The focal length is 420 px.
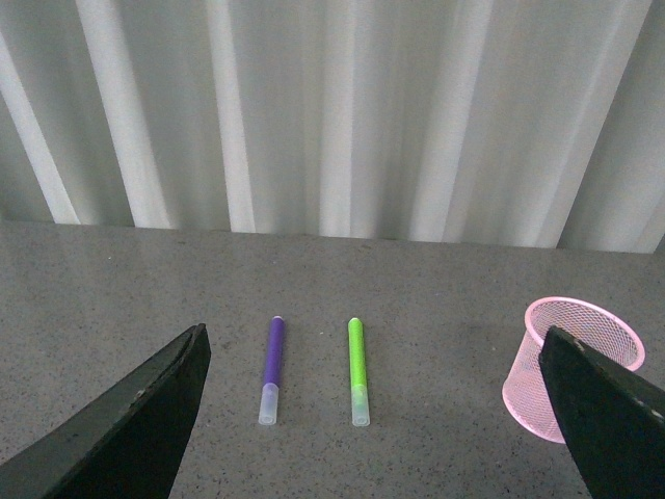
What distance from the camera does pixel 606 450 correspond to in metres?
0.079

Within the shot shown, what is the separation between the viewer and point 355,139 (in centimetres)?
56.9

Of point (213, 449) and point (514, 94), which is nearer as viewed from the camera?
point (213, 449)

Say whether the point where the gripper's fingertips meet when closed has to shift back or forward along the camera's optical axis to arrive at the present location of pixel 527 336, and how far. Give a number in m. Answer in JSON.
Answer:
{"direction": "forward", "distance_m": 0.258}

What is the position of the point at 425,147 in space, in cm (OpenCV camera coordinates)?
(13.3, -15.6, 59.5)

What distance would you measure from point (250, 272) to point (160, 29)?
1.110 ft

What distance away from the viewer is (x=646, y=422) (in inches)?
2.74

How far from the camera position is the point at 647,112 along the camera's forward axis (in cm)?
56.4

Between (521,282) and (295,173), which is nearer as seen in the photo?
(521,282)

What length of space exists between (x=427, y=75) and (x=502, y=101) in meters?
0.114

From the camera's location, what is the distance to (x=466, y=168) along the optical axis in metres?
0.600

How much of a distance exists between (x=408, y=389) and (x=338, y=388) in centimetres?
7.0

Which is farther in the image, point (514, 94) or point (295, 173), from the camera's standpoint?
point (295, 173)

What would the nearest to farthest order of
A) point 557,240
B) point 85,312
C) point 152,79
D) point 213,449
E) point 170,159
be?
1. point 213,449
2. point 85,312
3. point 152,79
4. point 170,159
5. point 557,240

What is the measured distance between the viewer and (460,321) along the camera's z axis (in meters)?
0.501

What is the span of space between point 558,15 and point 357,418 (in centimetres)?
53.1

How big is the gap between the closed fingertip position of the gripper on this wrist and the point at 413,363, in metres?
0.361

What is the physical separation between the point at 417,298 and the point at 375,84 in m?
0.283

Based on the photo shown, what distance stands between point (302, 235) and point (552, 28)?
0.441m

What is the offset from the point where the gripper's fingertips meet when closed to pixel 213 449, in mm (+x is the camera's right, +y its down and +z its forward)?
(-110, 143, 248)

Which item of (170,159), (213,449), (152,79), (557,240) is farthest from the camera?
(557,240)

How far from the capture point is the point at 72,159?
0.621 m

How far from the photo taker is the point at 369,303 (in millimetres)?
526

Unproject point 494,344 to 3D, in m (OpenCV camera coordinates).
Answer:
(0.183, 0.101, 0.470)

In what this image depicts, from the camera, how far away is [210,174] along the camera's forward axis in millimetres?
660

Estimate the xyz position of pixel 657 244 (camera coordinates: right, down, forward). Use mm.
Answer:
(531, -18, 672)

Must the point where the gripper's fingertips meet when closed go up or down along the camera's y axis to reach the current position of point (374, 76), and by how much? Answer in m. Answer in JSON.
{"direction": "up", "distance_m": 0.252}
